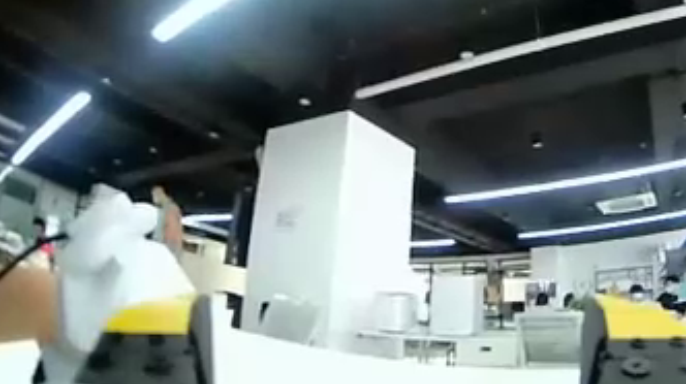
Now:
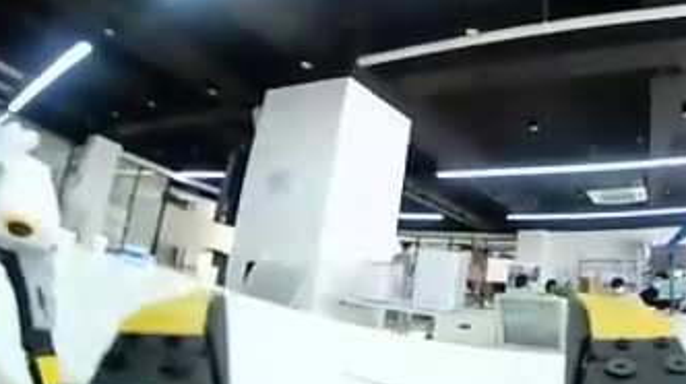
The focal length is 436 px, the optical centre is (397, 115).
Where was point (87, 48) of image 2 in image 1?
[86, 98]
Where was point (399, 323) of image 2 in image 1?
[419, 351]
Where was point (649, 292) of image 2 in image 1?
[667, 296]
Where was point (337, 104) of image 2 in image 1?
[340, 138]
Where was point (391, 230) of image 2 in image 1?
[404, 259]
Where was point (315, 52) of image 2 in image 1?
[313, 88]
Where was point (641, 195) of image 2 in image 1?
[650, 200]
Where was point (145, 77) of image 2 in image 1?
[146, 124]
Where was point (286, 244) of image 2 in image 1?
[298, 281]
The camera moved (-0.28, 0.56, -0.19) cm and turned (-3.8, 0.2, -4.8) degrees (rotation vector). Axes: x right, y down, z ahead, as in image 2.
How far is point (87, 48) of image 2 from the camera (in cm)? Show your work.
Same point in image 1: (86, 98)
Lens distortion: too large to triangulate
Estimated depth ≈ 394.5 cm
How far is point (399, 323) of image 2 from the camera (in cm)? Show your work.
Same point in image 1: (419, 351)
Lens distortion: too large to triangulate
Estimated depth ≈ 283.4 cm
